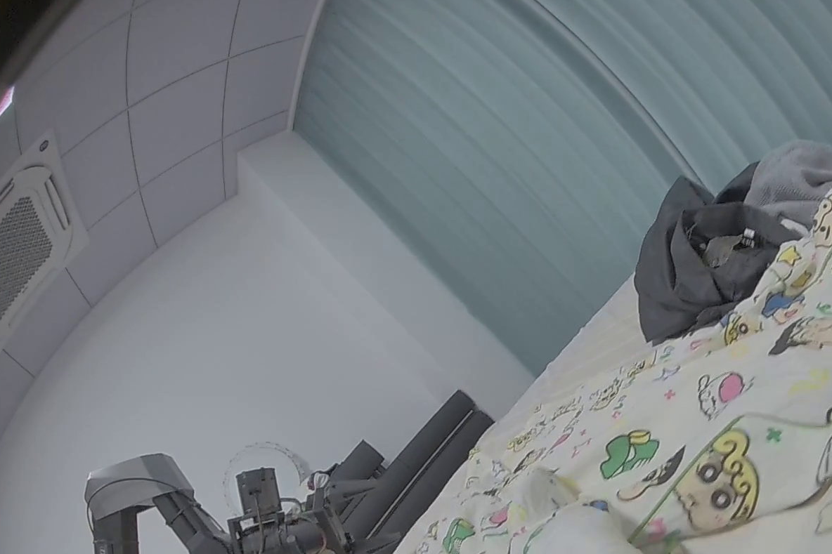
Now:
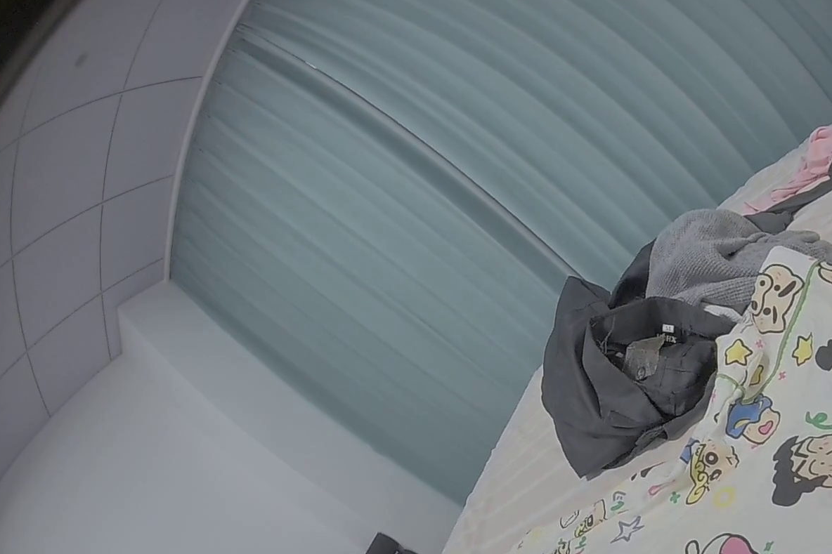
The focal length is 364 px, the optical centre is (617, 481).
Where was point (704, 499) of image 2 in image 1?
[724, 351]
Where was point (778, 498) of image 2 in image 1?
[772, 351]
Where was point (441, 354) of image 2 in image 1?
[552, 232]
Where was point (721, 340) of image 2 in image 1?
[782, 246]
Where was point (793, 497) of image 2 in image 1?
[781, 350]
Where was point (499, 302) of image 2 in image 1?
[619, 193]
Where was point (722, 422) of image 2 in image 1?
[759, 304]
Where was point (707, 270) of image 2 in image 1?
[791, 191]
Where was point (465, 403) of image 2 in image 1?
[565, 284]
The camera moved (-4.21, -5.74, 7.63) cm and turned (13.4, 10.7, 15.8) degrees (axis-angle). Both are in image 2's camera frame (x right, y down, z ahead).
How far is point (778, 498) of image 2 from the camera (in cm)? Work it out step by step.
Same point in image 1: (772, 351)
Lens distortion: too large to triangulate
Estimated depth ≈ 17.4 cm
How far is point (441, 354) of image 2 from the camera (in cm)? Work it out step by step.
Same point in image 1: (552, 232)
Lens distortion: too large to triangulate
Estimated depth ≈ 164.4 cm
